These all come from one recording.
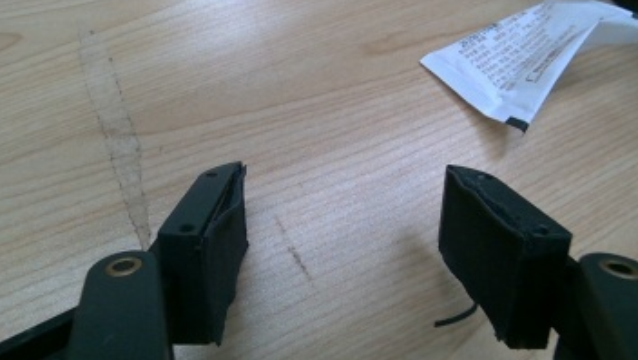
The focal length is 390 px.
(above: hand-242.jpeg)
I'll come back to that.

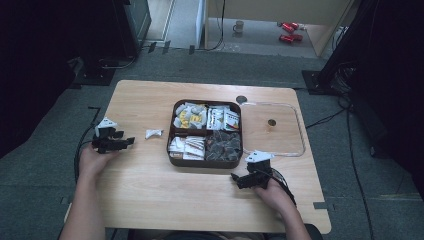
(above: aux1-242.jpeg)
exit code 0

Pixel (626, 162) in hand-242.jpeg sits 133mm from the camera.
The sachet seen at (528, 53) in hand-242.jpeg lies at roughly 140mm from the camera.
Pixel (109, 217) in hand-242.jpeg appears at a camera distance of 106mm.
